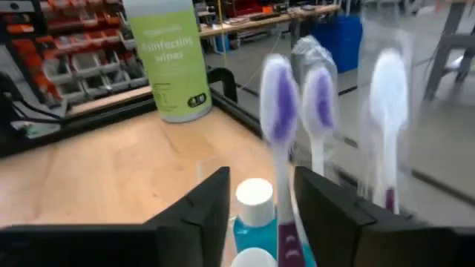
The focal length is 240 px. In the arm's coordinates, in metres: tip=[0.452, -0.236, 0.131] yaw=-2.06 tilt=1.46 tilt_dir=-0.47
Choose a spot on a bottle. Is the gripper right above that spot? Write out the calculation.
Bottle: pixel (254, 227)
Where the gripper would land: below the picture
Offset right in the picture: about -0.007 m
Offset up in the picture: about 0.015 m
Picture right, in the arm's axes = (cos(yaw), sin(yaw)) = (cos(-2.06), sin(-2.06)) = (-0.470, -0.883)
Picture up, in the arm's axes = (-sin(yaw), cos(yaw)) = (0.883, -0.470)
Move = offset right * picture right + offset up * picture up = -0.007 * (-0.470, -0.883) + 0.015 * (0.883, -0.470) = (0.017, -0.001) m
New position = tip + move = (0.452, -0.236) + (0.017, -0.001) = (0.469, -0.237) m
Distance to move = sqrt(0.017^2 + (-0.001)^2) = 0.017 m
Lined up (within 0.02 m)? 0.017 < 0.02, so yes
